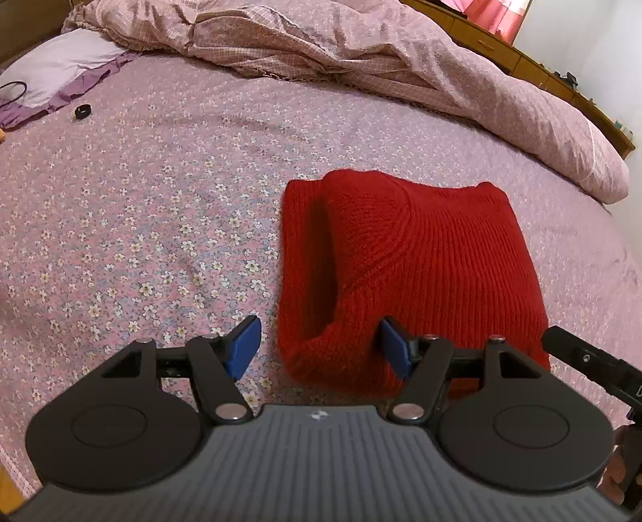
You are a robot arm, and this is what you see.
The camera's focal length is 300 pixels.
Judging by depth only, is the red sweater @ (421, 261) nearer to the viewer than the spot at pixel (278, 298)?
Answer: Yes
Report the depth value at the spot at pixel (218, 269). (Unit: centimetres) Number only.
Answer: 23.6
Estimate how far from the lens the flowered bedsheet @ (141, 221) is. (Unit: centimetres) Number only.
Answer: 24.4
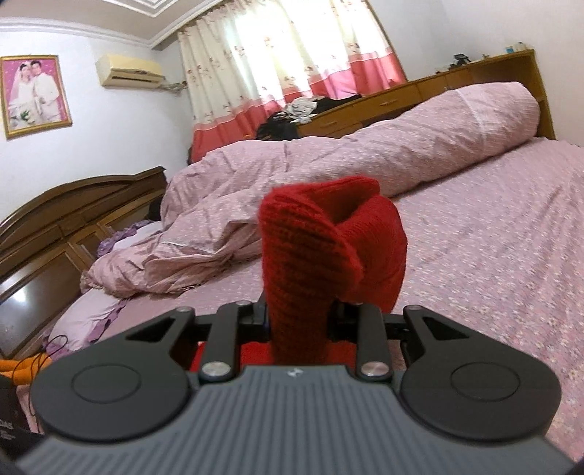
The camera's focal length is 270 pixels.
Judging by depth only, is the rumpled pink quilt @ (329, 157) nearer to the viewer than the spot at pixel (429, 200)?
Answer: No
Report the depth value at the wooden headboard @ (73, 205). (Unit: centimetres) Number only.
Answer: 120.1
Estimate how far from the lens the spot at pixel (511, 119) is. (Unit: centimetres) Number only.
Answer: 54.0
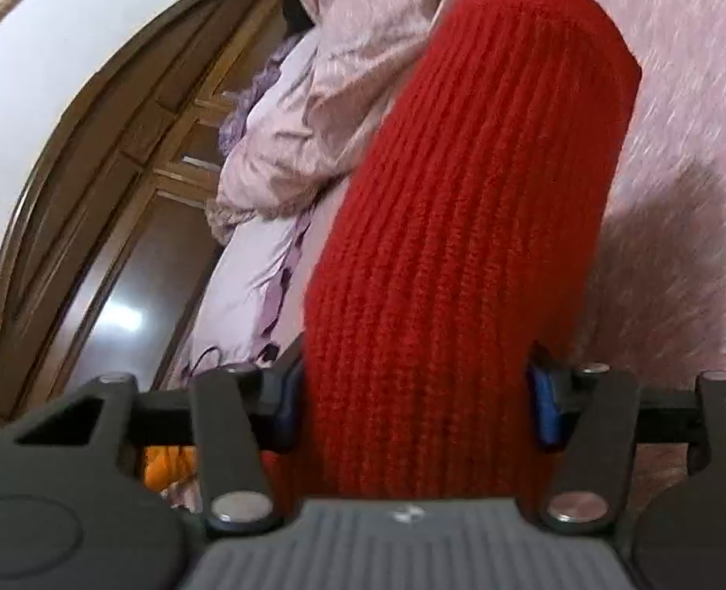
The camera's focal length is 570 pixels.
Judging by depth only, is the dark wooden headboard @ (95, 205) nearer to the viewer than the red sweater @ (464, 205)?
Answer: No
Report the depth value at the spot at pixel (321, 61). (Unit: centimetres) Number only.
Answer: 74.7
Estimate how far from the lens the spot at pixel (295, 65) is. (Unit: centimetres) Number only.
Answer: 148.7
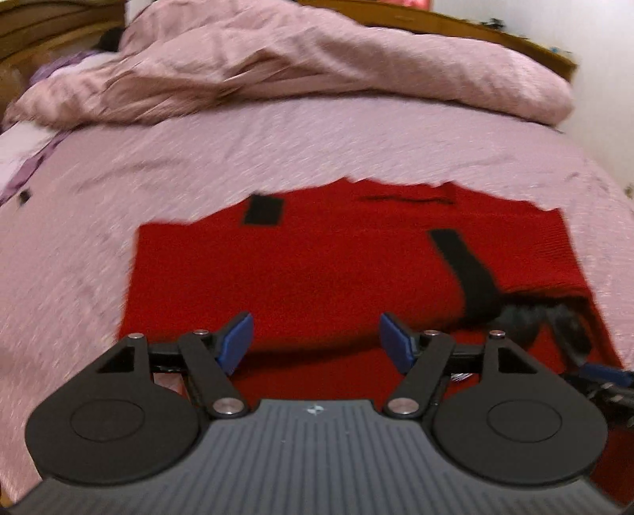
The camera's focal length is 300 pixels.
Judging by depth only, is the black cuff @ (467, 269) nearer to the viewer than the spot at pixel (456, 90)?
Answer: Yes
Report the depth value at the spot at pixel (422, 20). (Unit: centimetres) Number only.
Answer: 169.9
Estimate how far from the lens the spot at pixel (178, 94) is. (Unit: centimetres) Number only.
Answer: 53.0
